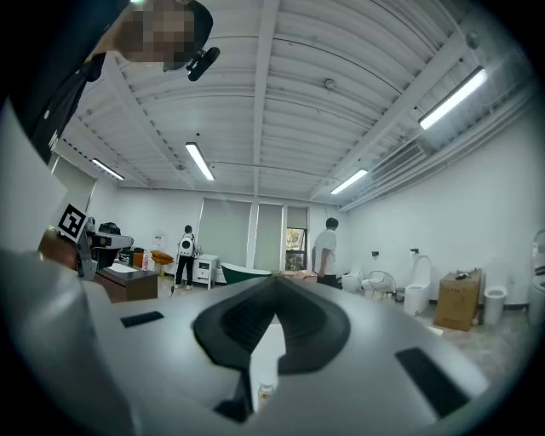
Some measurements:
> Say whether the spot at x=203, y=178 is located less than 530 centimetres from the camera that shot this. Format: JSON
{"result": true}
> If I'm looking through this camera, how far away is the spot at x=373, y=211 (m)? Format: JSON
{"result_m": 3.149}
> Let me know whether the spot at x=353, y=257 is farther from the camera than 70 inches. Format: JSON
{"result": true}
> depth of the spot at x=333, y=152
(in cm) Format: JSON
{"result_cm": 216.4}
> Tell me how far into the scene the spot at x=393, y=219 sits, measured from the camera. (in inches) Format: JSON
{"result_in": 97.8}
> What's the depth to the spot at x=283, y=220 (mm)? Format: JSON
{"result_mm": 4023}
